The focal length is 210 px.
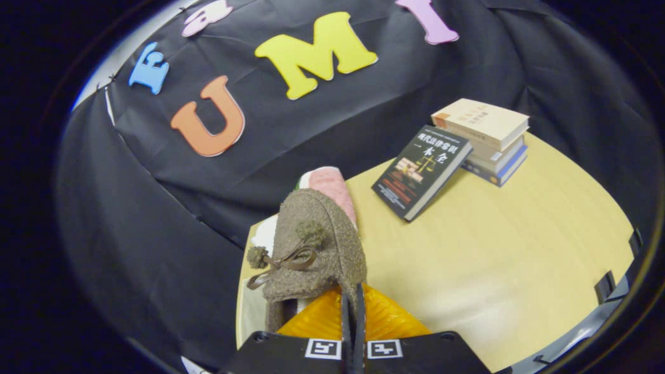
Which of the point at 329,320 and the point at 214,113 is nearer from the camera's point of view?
the point at 329,320

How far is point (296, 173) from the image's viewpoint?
82.1 centimetres

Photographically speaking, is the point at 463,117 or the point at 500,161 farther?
the point at 463,117

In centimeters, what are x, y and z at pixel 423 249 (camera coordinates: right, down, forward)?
(19.5, 15.5, 39.3)

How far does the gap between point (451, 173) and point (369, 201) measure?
10.74 inches

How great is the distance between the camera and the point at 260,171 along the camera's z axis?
0.810 metres

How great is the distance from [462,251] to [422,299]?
0.139m

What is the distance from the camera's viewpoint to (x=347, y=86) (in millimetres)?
633

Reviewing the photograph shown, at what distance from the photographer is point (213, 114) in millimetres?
664

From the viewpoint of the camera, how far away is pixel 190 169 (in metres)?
0.778

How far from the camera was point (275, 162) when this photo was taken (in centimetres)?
79.2

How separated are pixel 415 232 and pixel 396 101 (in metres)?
0.532

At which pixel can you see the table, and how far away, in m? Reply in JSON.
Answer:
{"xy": [508, 261], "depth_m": 0.247}

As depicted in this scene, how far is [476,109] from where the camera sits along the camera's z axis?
47.0 centimetres

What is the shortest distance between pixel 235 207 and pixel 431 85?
103.3 centimetres

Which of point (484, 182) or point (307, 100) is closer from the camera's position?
point (484, 182)

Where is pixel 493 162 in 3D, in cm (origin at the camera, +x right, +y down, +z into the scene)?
(36.6, -7.2, 36.1)

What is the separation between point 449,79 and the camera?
59.4 cm
